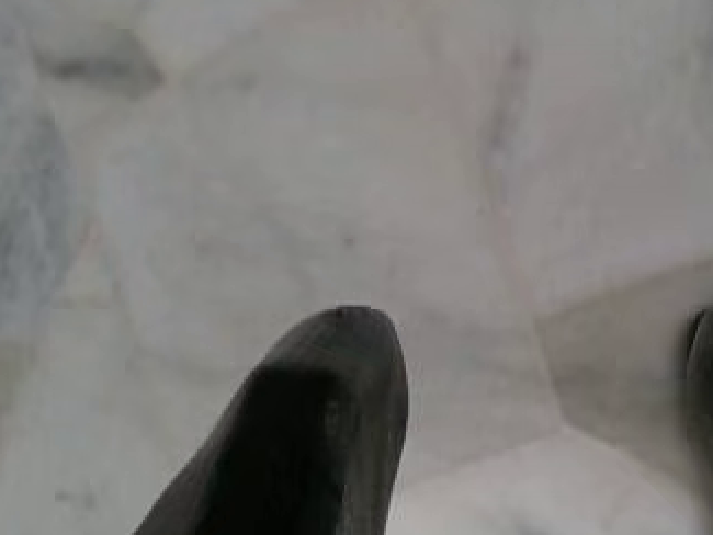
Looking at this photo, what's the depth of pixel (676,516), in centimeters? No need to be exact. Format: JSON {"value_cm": 63}
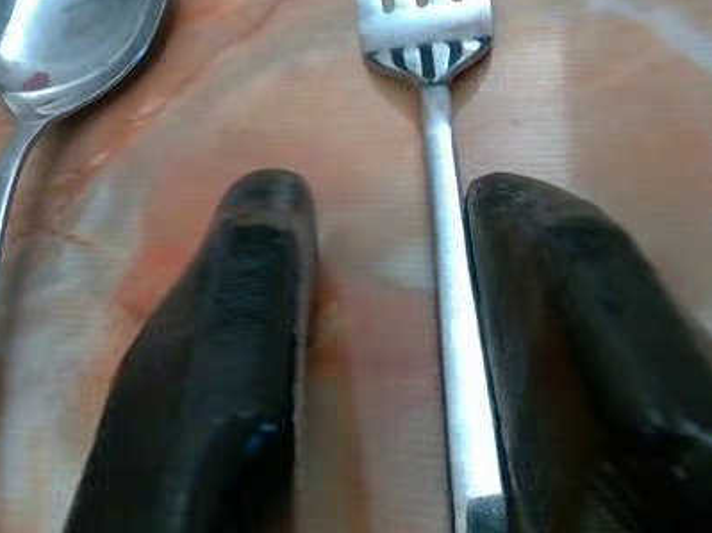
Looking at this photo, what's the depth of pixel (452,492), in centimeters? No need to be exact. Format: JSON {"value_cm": 9}
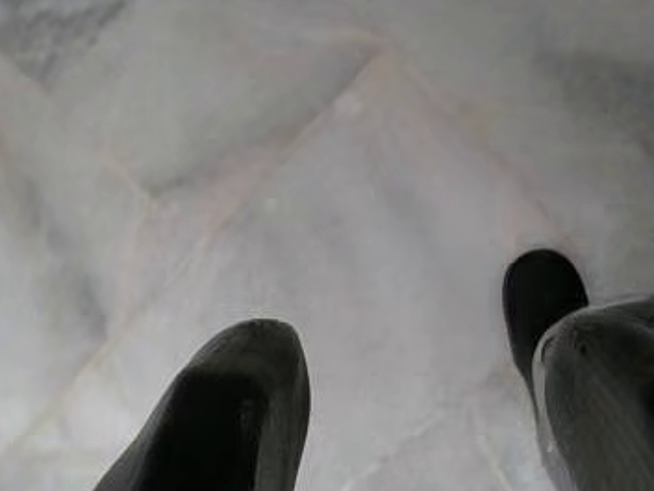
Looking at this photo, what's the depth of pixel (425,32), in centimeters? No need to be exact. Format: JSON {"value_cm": 67}
